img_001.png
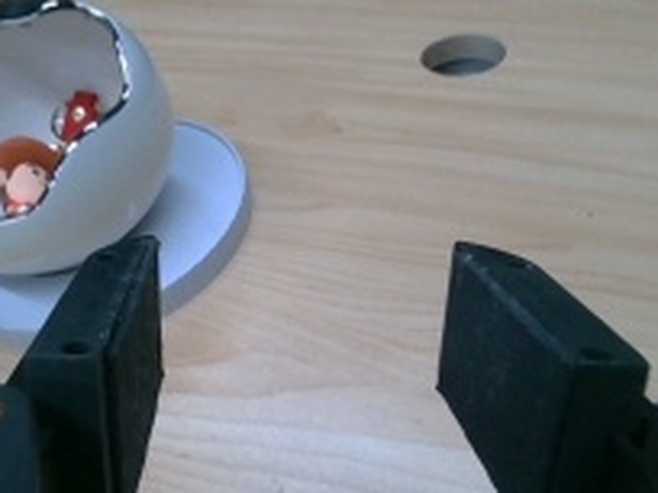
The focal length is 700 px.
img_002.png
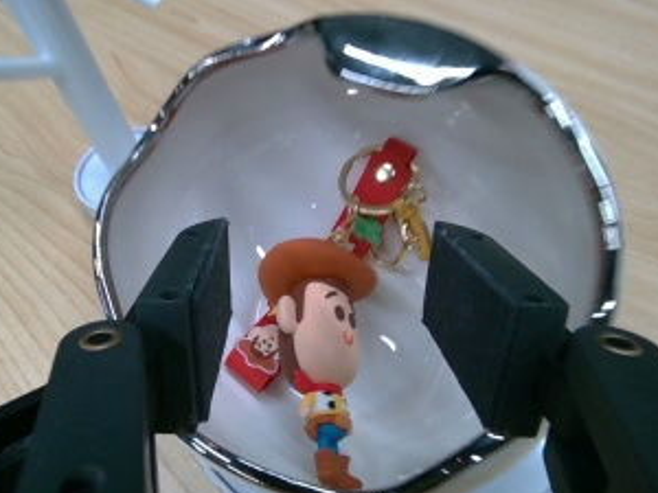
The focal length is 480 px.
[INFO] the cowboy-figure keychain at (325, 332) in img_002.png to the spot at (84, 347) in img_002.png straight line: 3.2 in.
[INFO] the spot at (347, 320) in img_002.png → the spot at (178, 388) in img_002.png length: 2.9 in.
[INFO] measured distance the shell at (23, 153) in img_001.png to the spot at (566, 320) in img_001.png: 11.8 in.
